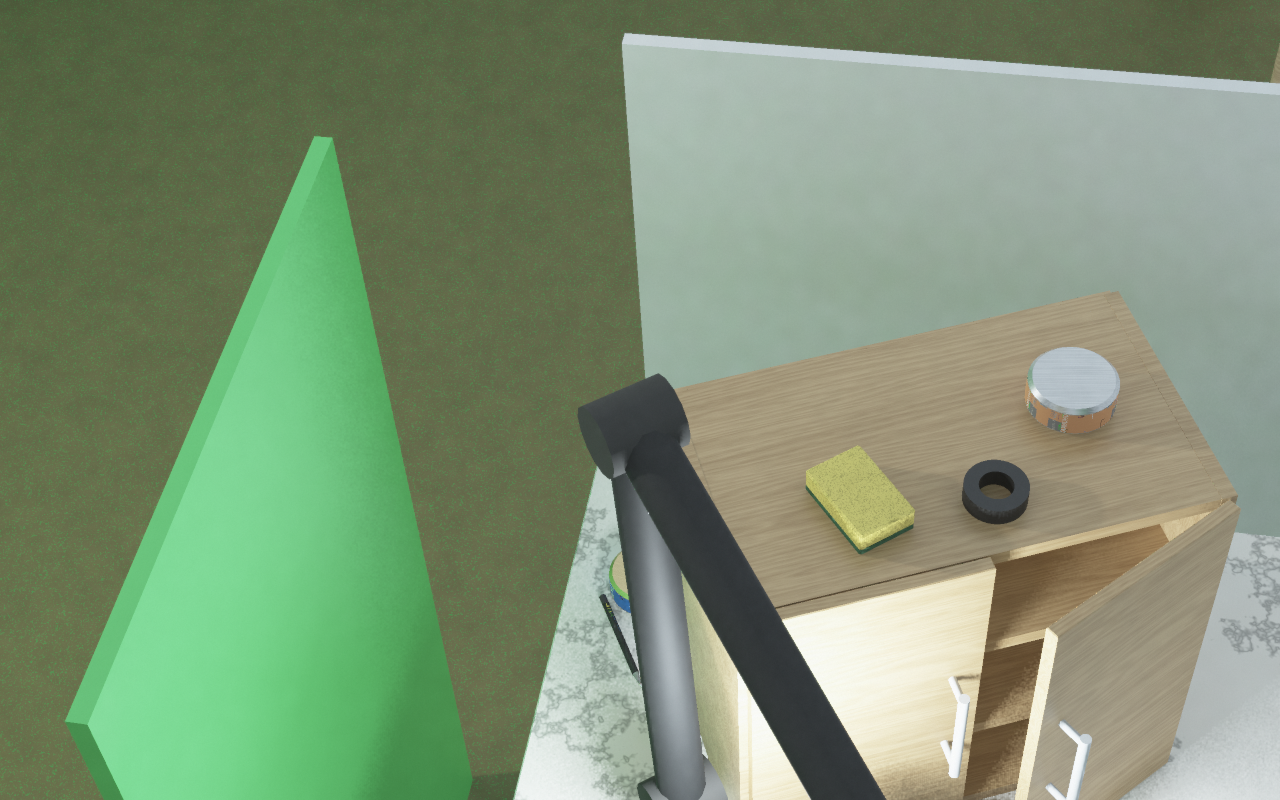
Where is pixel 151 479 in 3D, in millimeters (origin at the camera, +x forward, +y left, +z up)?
(3553, 870, -142)

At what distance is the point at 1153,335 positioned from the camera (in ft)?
8.421

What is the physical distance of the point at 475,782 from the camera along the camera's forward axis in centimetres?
311.7

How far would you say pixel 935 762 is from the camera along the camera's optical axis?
199.3 centimetres

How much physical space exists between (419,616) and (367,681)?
0.230m

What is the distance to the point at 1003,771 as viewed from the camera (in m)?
2.112

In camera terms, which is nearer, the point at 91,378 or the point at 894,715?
the point at 894,715

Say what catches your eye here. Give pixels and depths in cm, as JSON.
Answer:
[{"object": "pen", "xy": [620, 638], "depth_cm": 225.6}, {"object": "can", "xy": [1072, 390], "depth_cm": 184.6}]

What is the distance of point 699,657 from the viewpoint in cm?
204.4

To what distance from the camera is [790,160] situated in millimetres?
2452

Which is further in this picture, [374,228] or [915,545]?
[374,228]

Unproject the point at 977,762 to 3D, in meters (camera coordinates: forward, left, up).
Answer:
(2.121, -0.359, -0.385)

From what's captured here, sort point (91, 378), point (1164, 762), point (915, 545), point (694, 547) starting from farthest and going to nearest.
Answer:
1. point (91, 378)
2. point (1164, 762)
3. point (915, 545)
4. point (694, 547)

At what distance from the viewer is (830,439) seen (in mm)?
1867

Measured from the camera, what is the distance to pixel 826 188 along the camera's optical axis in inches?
97.51

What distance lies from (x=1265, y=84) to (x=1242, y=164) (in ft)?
0.358

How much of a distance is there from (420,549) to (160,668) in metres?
0.874

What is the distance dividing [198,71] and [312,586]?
2351 mm
